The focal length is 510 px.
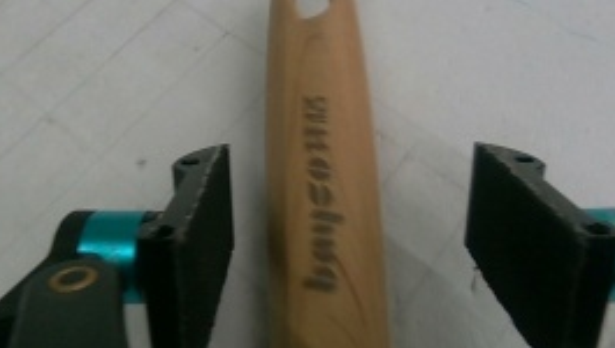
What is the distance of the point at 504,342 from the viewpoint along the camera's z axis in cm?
10.9

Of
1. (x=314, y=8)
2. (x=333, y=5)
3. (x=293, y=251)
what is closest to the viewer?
(x=293, y=251)

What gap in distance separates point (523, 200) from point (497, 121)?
57mm

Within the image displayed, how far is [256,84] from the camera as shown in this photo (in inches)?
5.17

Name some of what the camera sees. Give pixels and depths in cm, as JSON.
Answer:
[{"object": "handle", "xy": [326, 235], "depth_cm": 9.4}]

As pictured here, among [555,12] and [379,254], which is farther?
[555,12]

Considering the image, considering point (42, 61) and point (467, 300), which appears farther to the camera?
point (42, 61)

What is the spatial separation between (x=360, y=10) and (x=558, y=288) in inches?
3.80

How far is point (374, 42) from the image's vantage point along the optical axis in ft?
0.450

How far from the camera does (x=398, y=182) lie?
0.400ft

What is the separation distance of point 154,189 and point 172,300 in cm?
5.7

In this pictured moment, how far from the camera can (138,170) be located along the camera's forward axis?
4.79 inches

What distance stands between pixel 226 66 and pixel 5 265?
0.071 metres

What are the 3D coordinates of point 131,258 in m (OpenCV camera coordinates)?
(-0.025, 0.012, 0.072)

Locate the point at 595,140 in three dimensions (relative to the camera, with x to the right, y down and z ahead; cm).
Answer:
(7.2, -0.8, 12.7)

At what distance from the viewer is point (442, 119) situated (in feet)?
0.422

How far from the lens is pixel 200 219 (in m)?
0.075

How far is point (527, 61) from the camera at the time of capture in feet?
0.446
